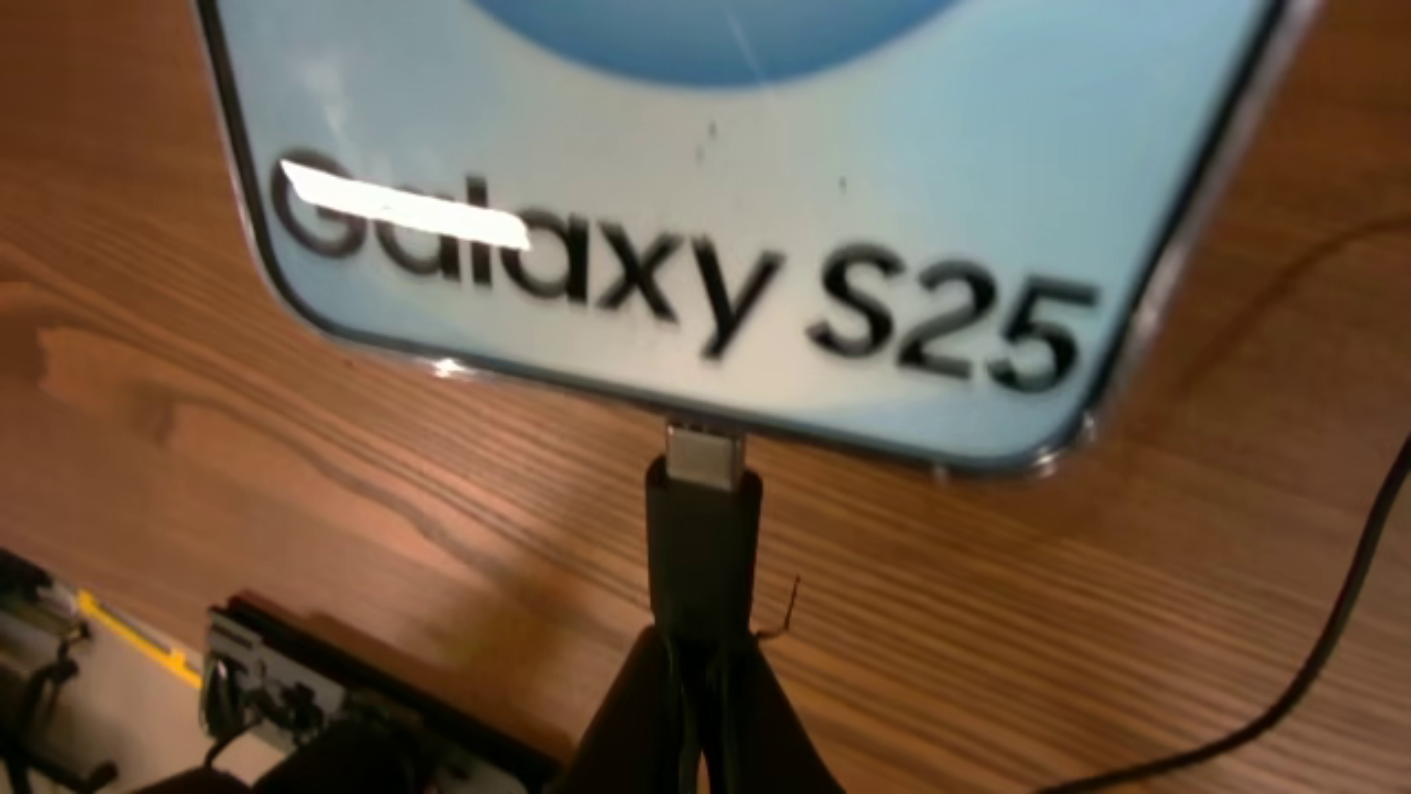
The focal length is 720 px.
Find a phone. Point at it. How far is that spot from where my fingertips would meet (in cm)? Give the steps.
Where the fingertips would meet: pixel (697, 658), depth ~ 9.5 cm
Phone: pixel (805, 219), depth ~ 5.2 cm
Forward = object depth - fingertip depth = 5.2 - 9.5 = -4.3 cm
Right of the fingertips ~ 0.8 cm
Down from the fingertips ~ -4.8 cm
Distance = sqrt(forward**2 + right**2 + down**2) = sqrt((-4.3)**2 + 0.8**2 + (-4.8)**2) = 6.5 cm
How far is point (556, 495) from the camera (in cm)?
37.7
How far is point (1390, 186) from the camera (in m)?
0.247
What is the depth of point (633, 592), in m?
0.373
